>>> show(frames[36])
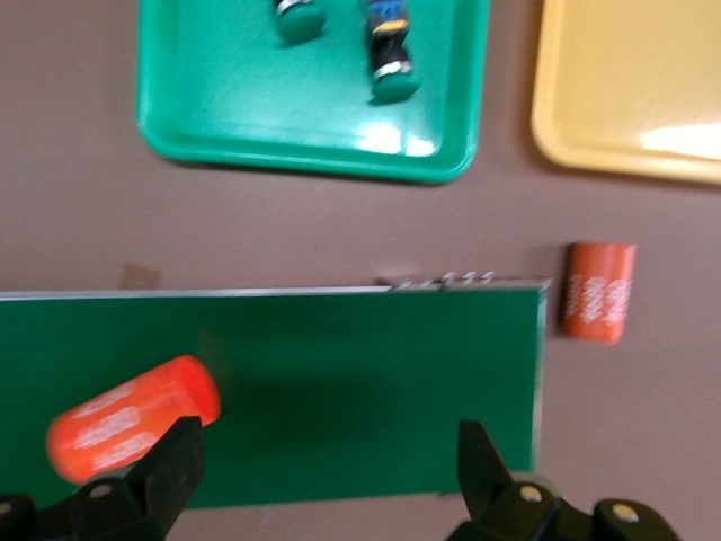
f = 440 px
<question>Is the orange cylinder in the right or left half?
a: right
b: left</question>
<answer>a</answer>
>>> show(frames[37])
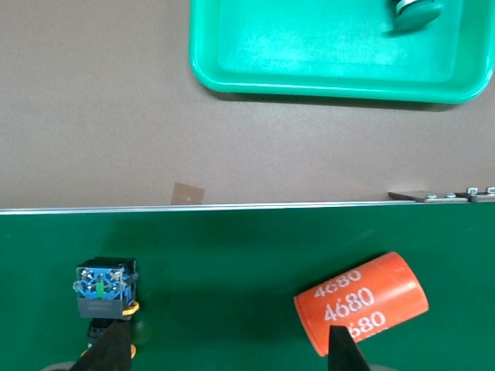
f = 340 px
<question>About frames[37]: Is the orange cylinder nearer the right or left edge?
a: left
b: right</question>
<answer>b</answer>
